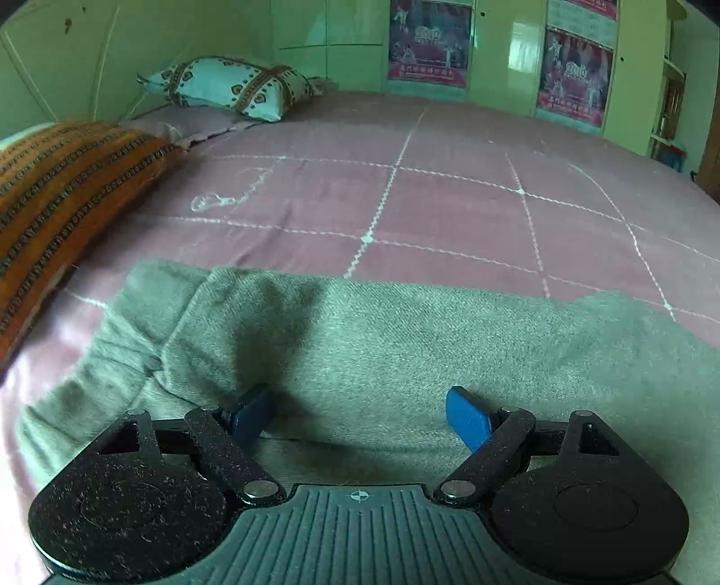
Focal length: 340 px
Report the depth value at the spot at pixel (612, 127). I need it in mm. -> ~1209 millimetres
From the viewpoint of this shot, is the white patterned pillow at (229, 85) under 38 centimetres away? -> no
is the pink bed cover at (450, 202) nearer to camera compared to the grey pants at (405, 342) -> no
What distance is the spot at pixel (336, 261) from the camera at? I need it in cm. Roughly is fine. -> ~24 centimetres
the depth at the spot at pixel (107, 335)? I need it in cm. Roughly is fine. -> ~13 centimetres
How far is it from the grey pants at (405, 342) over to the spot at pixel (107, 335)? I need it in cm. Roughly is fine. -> ~15 centimetres
